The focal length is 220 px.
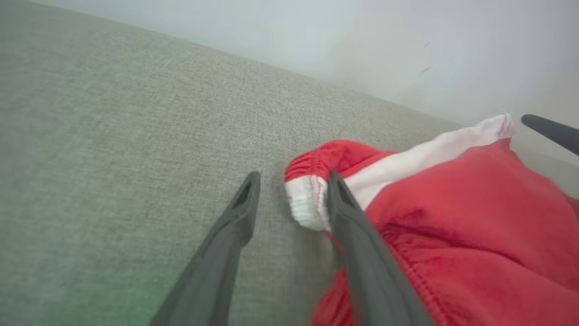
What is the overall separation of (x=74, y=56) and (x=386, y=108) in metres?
0.264

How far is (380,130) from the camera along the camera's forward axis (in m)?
0.199

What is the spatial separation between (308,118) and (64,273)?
15.7cm

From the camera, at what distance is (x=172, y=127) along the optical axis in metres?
0.120

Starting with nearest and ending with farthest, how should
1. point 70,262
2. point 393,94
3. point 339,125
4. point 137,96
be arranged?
point 70,262, point 137,96, point 339,125, point 393,94

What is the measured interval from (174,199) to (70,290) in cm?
4.5

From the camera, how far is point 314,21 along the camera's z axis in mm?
291

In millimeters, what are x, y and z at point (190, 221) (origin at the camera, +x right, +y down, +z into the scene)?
(-43, 21, 94)

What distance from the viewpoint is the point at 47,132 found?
94 mm

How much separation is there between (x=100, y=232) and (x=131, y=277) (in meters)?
0.022

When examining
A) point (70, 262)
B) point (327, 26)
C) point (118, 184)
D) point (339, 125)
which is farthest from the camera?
point (327, 26)

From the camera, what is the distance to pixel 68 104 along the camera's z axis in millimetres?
107

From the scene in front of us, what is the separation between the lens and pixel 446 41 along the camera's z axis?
0.325 meters

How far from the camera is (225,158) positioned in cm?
11.9

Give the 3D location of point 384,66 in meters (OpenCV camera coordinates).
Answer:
(0.155, -0.175, 0.354)

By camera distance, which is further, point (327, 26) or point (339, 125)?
point (327, 26)

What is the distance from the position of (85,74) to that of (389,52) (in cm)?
37.4

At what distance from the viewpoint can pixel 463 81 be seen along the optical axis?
373 mm

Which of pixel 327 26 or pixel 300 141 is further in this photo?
pixel 327 26

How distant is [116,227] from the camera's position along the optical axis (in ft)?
0.271

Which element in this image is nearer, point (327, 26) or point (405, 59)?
point (327, 26)

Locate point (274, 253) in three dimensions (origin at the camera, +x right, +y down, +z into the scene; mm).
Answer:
(-7, 36, 98)

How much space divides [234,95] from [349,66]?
267 millimetres
